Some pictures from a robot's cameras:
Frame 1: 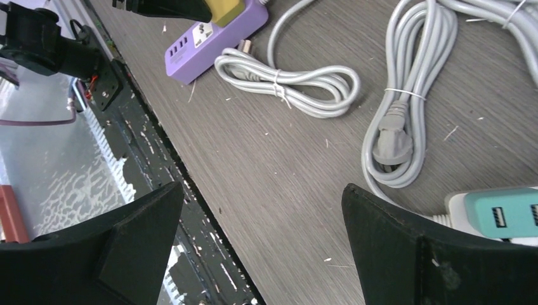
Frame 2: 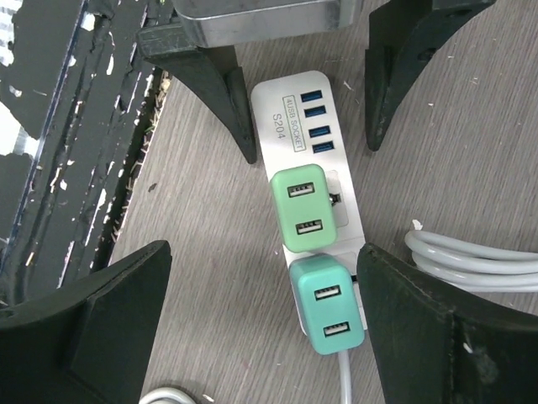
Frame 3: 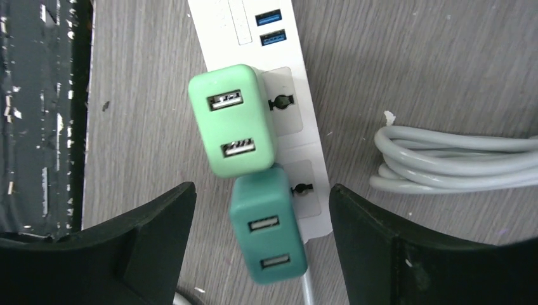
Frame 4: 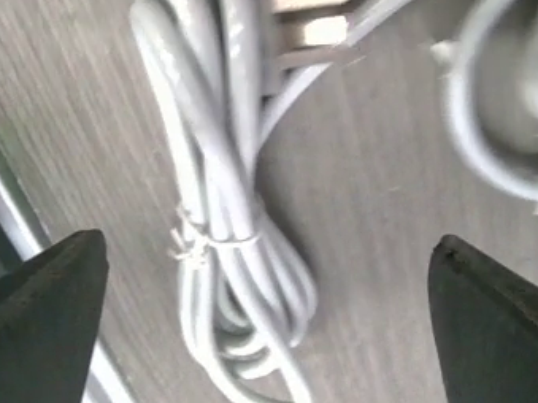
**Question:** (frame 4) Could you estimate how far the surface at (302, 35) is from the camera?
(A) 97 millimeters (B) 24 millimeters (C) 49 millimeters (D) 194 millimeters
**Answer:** D

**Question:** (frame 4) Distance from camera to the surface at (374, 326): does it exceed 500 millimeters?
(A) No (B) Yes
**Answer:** A

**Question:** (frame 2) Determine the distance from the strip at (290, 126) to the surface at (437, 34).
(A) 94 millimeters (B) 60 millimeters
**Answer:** A

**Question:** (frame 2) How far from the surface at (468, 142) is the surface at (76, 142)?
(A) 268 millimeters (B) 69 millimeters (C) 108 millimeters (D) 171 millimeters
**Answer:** A

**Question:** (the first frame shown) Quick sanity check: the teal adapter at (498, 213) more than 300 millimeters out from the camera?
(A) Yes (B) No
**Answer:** B

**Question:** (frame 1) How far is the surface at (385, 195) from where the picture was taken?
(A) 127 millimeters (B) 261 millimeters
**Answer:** B

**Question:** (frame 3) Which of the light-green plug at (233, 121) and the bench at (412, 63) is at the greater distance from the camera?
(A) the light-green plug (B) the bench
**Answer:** B

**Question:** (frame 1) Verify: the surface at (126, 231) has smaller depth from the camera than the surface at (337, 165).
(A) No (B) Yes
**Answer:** B

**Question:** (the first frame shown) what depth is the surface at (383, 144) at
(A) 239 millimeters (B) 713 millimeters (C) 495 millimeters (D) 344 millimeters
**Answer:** A

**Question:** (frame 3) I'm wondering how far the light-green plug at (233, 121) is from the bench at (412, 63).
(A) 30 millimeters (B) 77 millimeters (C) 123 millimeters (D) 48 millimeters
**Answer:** C

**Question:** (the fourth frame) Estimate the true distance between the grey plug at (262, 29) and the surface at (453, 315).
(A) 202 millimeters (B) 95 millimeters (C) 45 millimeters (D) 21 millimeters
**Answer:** B

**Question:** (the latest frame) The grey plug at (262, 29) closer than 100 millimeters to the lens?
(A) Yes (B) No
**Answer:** B

